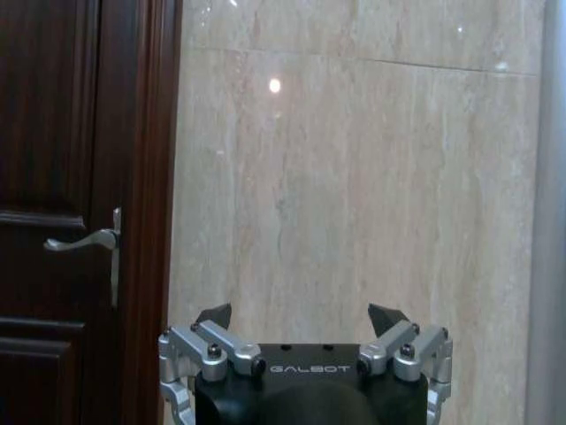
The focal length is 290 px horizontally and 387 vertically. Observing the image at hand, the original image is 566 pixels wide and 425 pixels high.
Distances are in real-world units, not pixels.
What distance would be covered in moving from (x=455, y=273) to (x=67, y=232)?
2.018 feet

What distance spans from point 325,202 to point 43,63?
1.704 ft

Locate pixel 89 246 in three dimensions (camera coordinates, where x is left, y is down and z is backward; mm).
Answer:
(329, 36, -477)

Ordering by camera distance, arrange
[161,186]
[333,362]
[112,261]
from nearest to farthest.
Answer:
1. [333,362]
2. [161,186]
3. [112,261]

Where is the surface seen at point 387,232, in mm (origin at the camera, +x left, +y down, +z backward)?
(-139, 15, -390)

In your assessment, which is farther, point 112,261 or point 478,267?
point 112,261

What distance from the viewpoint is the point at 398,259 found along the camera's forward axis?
38.9cm

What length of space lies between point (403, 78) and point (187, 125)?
0.985 feet

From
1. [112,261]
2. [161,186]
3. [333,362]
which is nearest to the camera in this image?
[333,362]

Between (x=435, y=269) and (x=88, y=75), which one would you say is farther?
(x=88, y=75)

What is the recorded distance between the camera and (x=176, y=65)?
1.235 ft

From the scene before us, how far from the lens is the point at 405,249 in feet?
1.28

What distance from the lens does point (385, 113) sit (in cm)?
39.1

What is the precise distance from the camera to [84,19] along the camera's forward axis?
493 mm

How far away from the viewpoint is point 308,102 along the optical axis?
0.39 m

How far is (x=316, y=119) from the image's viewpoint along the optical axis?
15.44 inches

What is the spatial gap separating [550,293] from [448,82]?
9.47 inches

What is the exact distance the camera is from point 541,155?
1.248 ft

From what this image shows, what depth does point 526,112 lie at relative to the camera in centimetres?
38.9

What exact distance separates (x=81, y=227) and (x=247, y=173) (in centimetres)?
31.8

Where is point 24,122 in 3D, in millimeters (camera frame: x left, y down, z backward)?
(454, -123, -494)

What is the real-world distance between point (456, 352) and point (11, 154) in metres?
0.75

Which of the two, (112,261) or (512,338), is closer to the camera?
(512,338)
